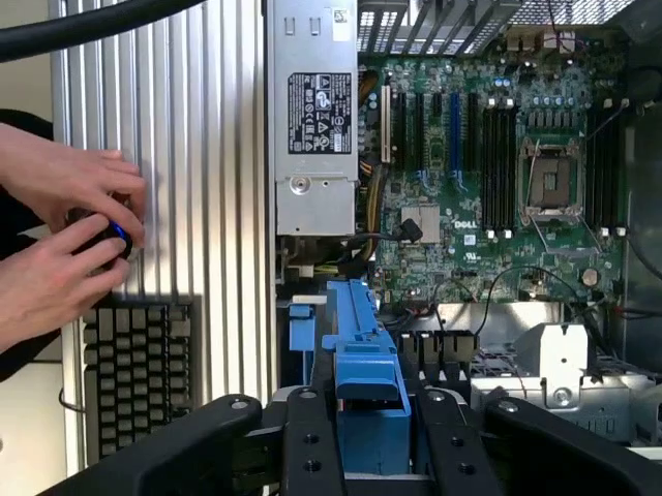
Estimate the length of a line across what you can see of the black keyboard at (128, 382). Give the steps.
True size ≈ 12.0 cm
Edges: (85, 383), (190, 381)
Size in the image = √((190 - 85)² + (383 - 381)²) = 105 px
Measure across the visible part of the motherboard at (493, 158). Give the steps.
True size ≈ 28.8 cm
Edges: (491, 55), (497, 300)
Size in the image = √((497 - 491)² + (300 - 55)²) = 245 px
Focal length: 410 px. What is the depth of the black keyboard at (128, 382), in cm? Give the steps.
Distance from the camera = focal length × true size / size in the image = 410 × 12.0 / 105 = 46.9 cm
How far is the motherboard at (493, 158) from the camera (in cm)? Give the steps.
Distance from the camera = focal length × true size / size in the image = 410 × 28.8 / 245 = 48.2 cm
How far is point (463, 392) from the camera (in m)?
0.40
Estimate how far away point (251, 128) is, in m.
0.49
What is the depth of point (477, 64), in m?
0.47
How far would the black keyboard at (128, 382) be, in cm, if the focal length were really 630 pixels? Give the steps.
Distance from the camera = focal length × true size / size in the image = 630 × 12.0 / 105 = 72.0 cm
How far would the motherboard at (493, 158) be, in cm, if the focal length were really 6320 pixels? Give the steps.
Distance from the camera = focal length × true size / size in the image = 6320 × 28.8 / 245 = 742.9 cm
